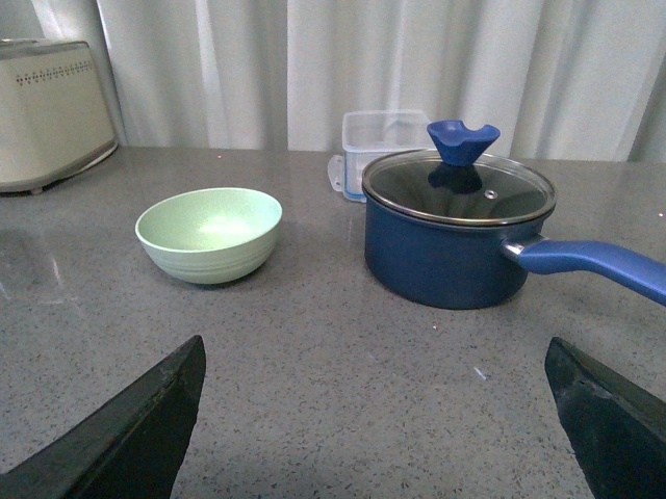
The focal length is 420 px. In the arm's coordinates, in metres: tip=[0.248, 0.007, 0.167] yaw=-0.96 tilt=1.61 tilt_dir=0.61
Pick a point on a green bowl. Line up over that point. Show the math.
Green bowl: pixel (209, 235)
Going straight down, the gripper lands: below the picture
Error right in the picture ≈ -0.144 m
Error up in the picture ≈ 0.326 m
Picture right, in the arm's axes = (cos(yaw), sin(yaw)) = (cos(-0.96), sin(-0.96)) = (0.574, -0.819)
Picture up, in the arm's axes = (-sin(yaw), cos(yaw)) = (0.819, 0.574)
Move = error right × picture right + error up × picture up = -0.144 × (0.574, -0.819) + 0.326 × (0.819, 0.574) = (0.184, 0.305) m
Goal = tip + move = (0.248, 0.007) + (0.184, 0.305) = (0.432, 0.312) m
Distance to move = √(0.184² + 0.305²) = 0.356 m
Already lined up (within 0.02 m)? 0.356 ≥ 0.02, so no
